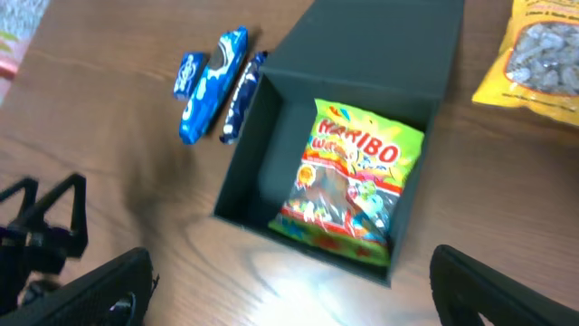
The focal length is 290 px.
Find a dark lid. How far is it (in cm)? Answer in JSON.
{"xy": [374, 43], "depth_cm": 34.6}
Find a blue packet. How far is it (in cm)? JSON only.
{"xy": [205, 100], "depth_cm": 42.4}
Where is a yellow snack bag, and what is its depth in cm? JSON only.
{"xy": [531, 80], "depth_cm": 29.9}
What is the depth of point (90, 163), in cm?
52.5
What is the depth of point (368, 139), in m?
0.342
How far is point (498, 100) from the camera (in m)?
0.315
